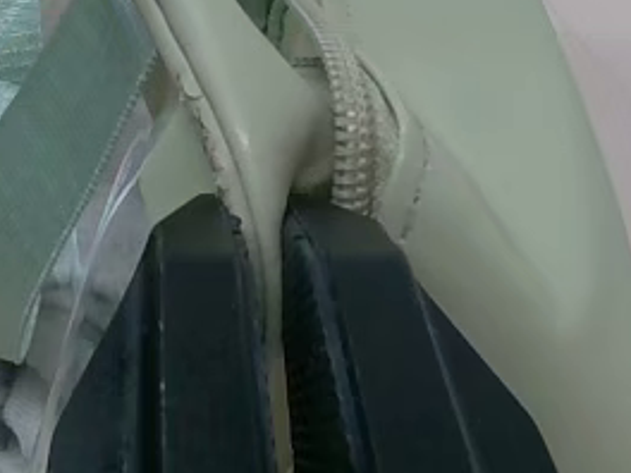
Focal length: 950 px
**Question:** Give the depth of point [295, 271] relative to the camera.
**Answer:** 8.3 cm

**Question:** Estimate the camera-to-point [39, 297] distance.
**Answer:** 15.1 cm

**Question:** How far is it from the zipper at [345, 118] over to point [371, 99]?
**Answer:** 0.4 cm

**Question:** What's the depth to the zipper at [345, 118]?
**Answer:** 10.0 cm

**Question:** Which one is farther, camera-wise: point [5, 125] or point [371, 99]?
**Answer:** Point [5, 125]

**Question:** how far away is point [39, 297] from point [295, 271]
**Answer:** 8.1 cm

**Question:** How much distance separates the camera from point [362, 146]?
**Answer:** 10.0 cm

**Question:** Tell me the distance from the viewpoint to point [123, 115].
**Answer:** 11.0 cm

